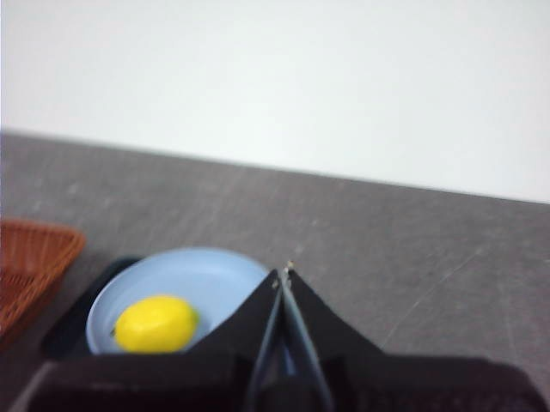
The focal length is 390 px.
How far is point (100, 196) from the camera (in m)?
0.666
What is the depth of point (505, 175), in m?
0.754
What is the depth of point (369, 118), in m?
0.744
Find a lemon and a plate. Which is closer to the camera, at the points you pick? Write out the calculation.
Lemon: pixel (155, 323), depth ≈ 36.0 cm
Plate: pixel (207, 278), depth ≈ 48.2 cm
Comparison: 36.0 < 48.2
Closer: lemon
